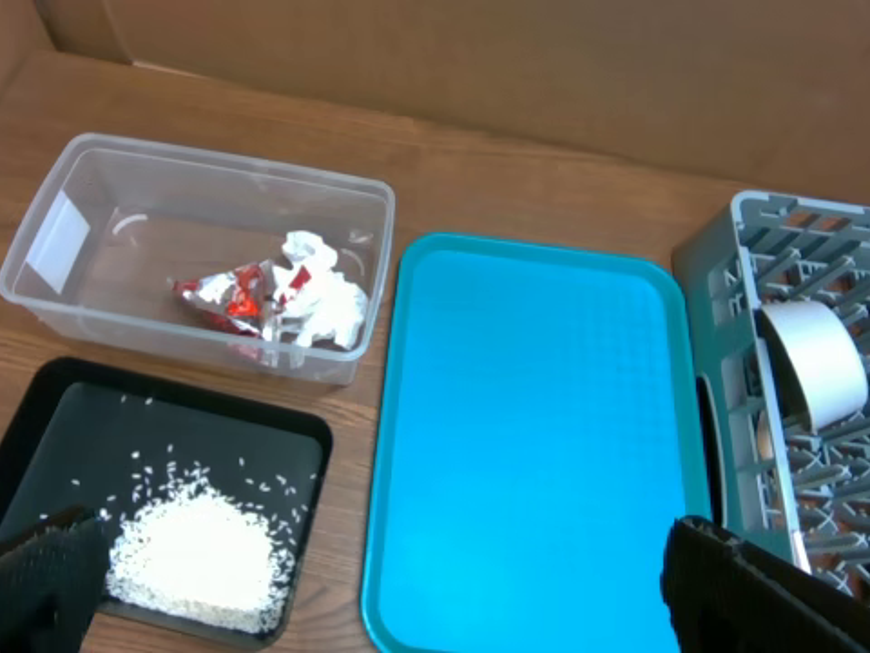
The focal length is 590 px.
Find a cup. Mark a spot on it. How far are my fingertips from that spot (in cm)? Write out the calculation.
Where the fingertips would meet: pixel (381, 537), depth ≈ 9.5 cm
Cup: pixel (816, 369), depth ≈ 47.1 cm
Forward = object depth − fingertip depth = 47.1 − 9.5 = 37.6 cm
Right of the fingertips ≈ 34.8 cm
Down from the fingertips ≈ -0.1 cm
Distance = √(forward² + right² + down²) = √(37.6² + 34.8² + (-0.1)²) = 51.2 cm
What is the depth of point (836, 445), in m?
0.552
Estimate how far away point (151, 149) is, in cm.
55.7
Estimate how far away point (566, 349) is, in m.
0.602
